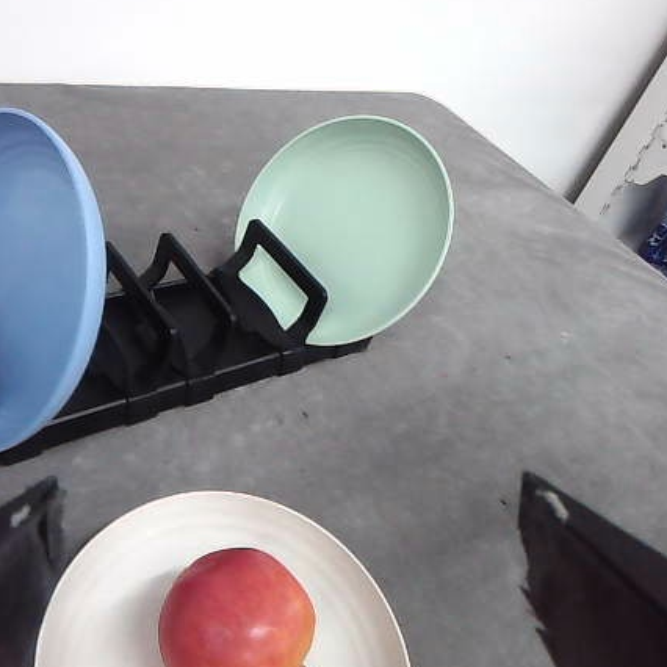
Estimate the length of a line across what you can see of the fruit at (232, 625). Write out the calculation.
Real size ≈ 8.0 cm
Endpoints: (158, 629), (313, 622)
Size in pixels = √((313 - 158)² + (629 - 622)²) = 155 px
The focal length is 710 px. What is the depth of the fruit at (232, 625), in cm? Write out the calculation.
Distance = focal length · real size / size in pixels = 710 · 8.0 / 155 = 36.6 cm
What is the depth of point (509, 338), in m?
0.73
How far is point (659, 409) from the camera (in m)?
0.72
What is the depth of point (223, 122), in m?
0.88
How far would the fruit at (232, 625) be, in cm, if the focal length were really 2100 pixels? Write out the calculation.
Distance = focal length · real size / size in pixels = 2100 · 8.0 / 155 = 108.4 cm
